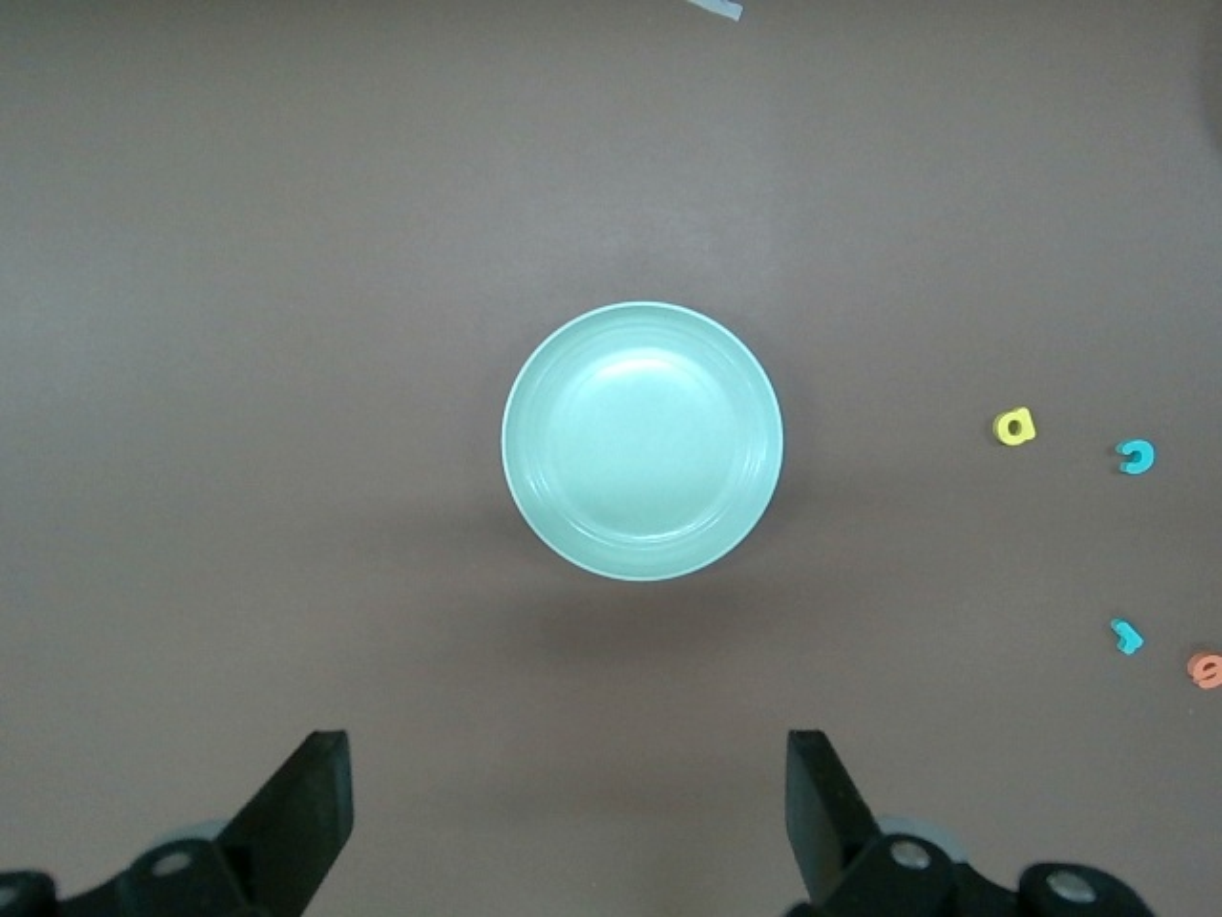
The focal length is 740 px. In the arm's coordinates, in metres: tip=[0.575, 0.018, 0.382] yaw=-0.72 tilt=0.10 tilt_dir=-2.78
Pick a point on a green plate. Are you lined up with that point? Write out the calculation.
Green plate: at (642, 438)
Where the gripper would land: (627, 461)
Offset right in the image ≈ 0.011 m
Offset up in the image ≈ 0.016 m
Image right, in the arm's axes = (cos(yaw), sin(yaw)) = (cos(-0.72), sin(-0.72)) = (0.752, -0.659)
Image up, in the arm's axes = (-sin(yaw), cos(yaw)) = (0.659, 0.752)
Move = offset right × image right + offset up × image up = 0.011 × (0.752, -0.659) + 0.016 × (0.659, 0.752) = (0.019, 0.005) m
Goal = tip + move = (0.575, 0.018) + (0.019, 0.005) = (0.594, 0.023) m
Distance to move = √(0.019² + 0.005²) = 0.01965 m
Lined up (within 0.02 m)? 0.01965 < 0.02, so yes
